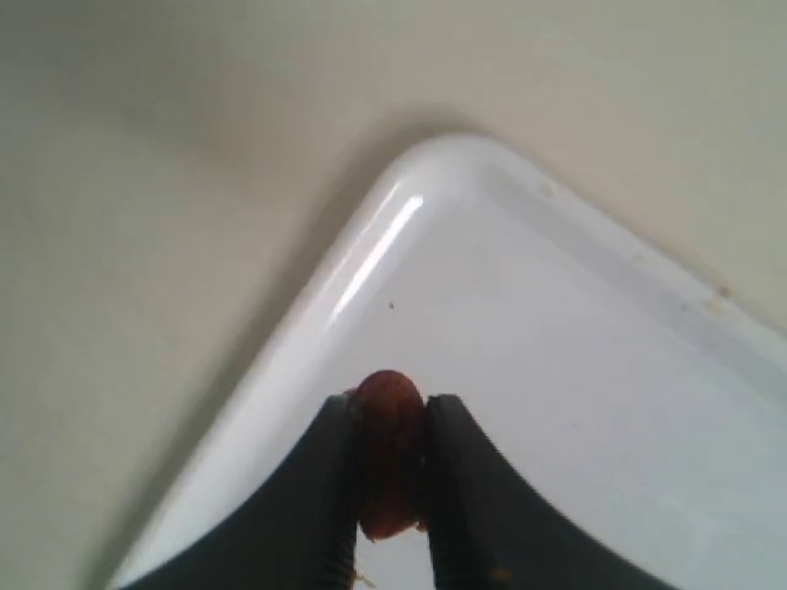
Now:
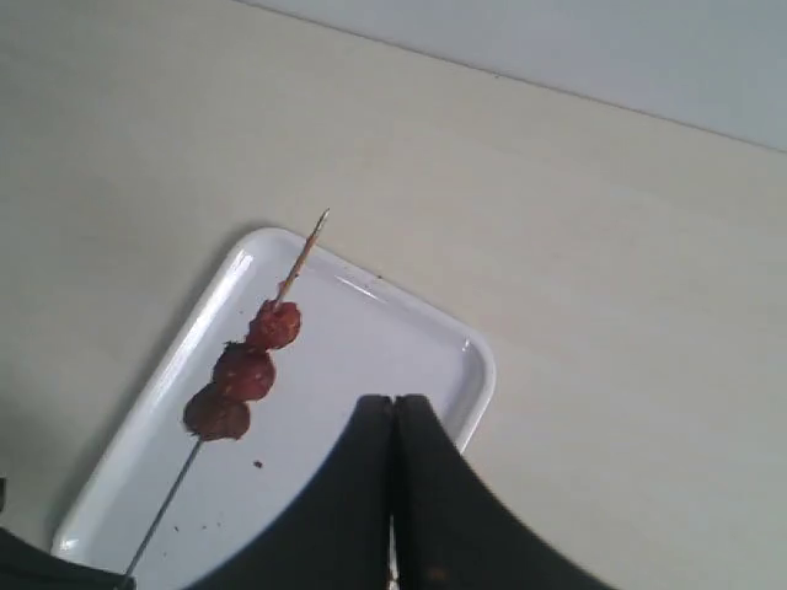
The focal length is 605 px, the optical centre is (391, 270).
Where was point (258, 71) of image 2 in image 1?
out of view
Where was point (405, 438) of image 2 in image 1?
on the gripper
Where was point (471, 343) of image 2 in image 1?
out of view
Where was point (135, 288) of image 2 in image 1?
[214, 222]
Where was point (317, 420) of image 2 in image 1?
hidden
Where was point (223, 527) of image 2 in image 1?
out of view
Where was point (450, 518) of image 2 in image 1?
on the gripper
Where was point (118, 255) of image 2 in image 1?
[188, 158]
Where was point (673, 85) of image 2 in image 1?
out of view
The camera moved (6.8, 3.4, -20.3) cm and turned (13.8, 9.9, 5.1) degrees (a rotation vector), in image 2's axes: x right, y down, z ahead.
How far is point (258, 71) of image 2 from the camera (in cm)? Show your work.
In image 1: out of view, so can't triangulate
Estimated depth ~ 46.5 cm
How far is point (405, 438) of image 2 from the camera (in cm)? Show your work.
In image 1: it moves with the camera, so can't triangulate
Estimated depth ~ 9.7 cm
